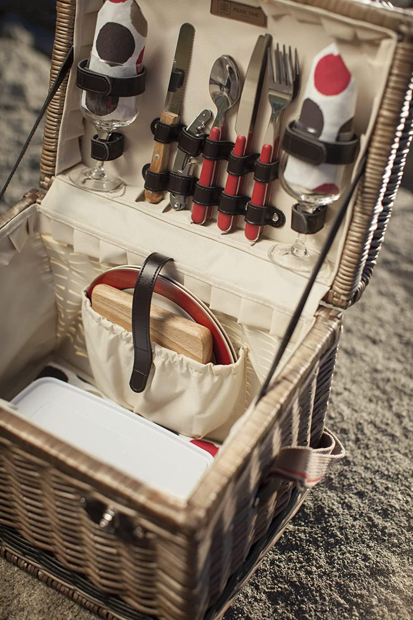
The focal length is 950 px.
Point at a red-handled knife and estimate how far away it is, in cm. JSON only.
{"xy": [248, 118], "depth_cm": 89.5}
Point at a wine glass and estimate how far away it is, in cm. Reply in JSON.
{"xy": [105, 122], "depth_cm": 93.8}
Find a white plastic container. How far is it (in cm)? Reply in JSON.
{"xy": [114, 436], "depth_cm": 95.6}
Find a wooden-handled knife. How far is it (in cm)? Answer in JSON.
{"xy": [172, 104], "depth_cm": 93.7}
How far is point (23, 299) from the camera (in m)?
1.02
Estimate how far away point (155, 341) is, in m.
0.98
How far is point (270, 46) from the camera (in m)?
0.86
